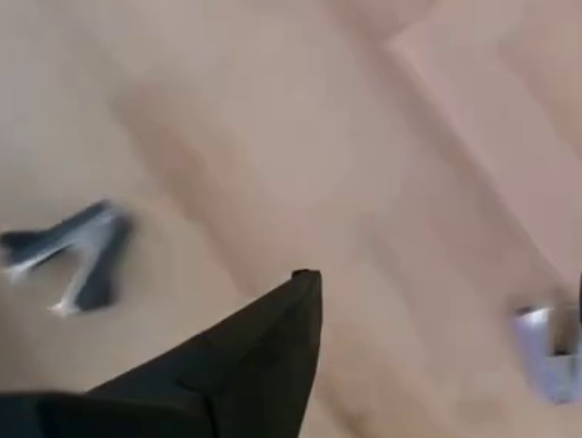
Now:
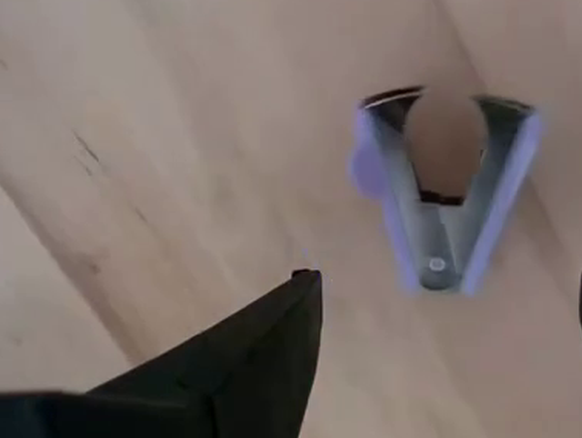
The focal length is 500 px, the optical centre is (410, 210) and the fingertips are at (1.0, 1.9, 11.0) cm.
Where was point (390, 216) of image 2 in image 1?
[536, 367]
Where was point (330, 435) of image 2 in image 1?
out of view
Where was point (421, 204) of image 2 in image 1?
[551, 358]
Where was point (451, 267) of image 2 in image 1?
[567, 389]
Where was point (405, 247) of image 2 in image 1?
[544, 383]
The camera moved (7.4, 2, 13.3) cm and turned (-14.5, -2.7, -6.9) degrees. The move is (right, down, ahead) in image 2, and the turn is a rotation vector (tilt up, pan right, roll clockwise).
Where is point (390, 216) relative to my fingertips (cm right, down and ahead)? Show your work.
In image 1: (536, 367)
Lens distortion: small
With the camera's turn undone = (536, 367) rotated by (14.5, 2.7, 6.9) degrees = (543, 252)
Disparity in x = 543 - 390 = 153 px
Pixels from centre = 543 - 410 = 133 px
Depth = (focal length * move right - pixels from centre * move ahead) / disparity = (500 * 7.4 - 133 * 13.3) / 153 = (3700 - 1768.9) / 153 = 1931.1 / 153 = 12.6 cm
Right of the camera = (x - centre x) * depth / focal length = (390 - 410) * 12.6 / 500 = -0.5 cm
Down from the camera = (y - centre y) * depth / focal length = (216 - 210) * 12.6 / 500 = 0.2 cm
From the fingertips = (right, down, depth) - fingertips = (-0.5, 0.2, 12.6) - (1.0, 1.9, 11.0) = (-1.5, -1.7, 1.6) cm
Between the fingers? no
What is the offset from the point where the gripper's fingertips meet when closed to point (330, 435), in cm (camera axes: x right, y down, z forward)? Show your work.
In image 1: out of view, so can't triangulate
Depth: about 16.2 cm
Right of the camera = (x - centre x) * depth / focal length = (330 - 410) * 16.2 / 500 = -2.6 cm
Down from the camera = (y - centre y) * depth / focal length = (435 - 210) * 16.2 / 500 = 7.3 cm
From the fingertips = (right, down, depth) - fingertips = (-2.6, 7.3, 16.2) - (1.0, 1.9, 11.0) = (-3.6, 5.4, 5.2) cm
Between the fingers? no
